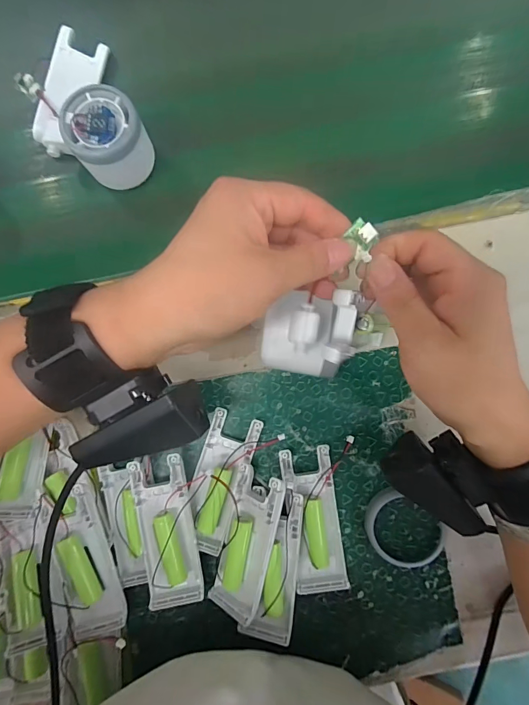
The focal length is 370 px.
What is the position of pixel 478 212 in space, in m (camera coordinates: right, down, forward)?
(0.179, -0.116, 0.306)

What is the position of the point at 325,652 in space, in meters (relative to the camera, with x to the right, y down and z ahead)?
(0.046, 0.225, 0.276)

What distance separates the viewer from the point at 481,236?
30.3cm

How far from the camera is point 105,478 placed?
0.29 metres

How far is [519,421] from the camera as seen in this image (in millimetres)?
173

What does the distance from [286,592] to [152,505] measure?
11.8cm

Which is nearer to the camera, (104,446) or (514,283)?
(104,446)

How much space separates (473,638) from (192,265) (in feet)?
1.11

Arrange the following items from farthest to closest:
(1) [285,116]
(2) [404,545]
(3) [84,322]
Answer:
(1) [285,116], (2) [404,545], (3) [84,322]

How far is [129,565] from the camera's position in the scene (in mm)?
288

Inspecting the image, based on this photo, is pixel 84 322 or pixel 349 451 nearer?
pixel 84 322

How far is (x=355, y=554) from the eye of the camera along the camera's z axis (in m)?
0.28

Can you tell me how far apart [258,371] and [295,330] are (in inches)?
3.41

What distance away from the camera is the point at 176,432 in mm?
185

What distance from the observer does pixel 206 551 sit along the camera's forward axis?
27.7 centimetres

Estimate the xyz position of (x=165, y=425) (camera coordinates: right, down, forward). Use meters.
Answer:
(-0.049, 0.036, 0.182)

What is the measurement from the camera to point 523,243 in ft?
0.98

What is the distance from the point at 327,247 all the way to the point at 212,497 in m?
0.20

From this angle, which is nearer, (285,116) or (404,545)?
(404,545)

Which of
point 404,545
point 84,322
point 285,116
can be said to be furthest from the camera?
point 285,116

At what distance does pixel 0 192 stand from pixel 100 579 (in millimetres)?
335

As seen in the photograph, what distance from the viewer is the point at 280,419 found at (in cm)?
29.4
